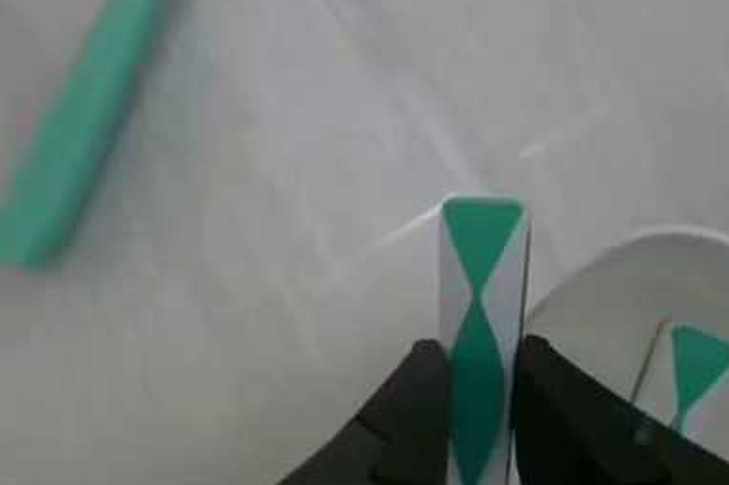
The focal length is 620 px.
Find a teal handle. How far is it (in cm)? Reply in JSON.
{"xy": [27, 224], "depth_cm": 17.6}
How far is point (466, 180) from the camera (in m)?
0.19
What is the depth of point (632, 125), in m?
0.19
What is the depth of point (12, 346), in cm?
17.8
